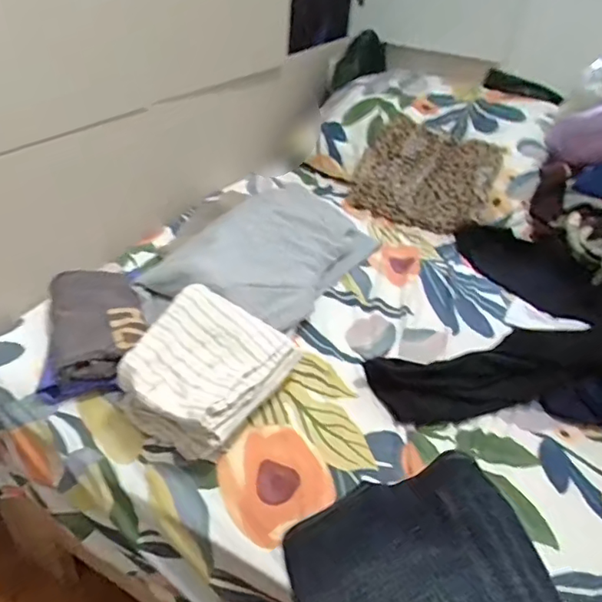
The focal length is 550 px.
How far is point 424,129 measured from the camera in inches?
48.80

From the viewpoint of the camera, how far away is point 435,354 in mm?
900

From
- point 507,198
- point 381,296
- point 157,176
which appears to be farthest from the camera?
point 157,176

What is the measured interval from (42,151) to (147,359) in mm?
844

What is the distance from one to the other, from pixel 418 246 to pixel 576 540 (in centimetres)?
63.4

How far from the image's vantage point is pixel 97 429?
29.02 inches

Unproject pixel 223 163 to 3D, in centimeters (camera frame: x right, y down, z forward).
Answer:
(-19.1, -33.7, 134.2)

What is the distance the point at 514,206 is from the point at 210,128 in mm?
706

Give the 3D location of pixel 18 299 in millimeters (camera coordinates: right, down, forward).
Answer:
(-723, -5, 1405)

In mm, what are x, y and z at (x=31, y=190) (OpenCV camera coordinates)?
(-646, -266, 1316)

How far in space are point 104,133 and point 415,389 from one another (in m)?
0.95

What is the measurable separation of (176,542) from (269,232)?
557mm

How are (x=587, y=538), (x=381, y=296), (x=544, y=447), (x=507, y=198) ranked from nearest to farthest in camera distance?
(x=587, y=538), (x=544, y=447), (x=381, y=296), (x=507, y=198)

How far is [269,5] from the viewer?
1180 millimetres

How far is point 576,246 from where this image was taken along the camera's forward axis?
101.5cm

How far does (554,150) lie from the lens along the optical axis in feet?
3.89

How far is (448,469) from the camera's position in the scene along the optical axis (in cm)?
48.6

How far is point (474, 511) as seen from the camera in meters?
0.45

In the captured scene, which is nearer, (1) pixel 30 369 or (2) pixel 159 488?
(2) pixel 159 488

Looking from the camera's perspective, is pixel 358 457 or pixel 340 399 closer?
pixel 358 457

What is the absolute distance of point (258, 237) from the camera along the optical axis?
1008 mm

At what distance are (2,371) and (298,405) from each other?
432 millimetres

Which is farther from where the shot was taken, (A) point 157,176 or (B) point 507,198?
(A) point 157,176
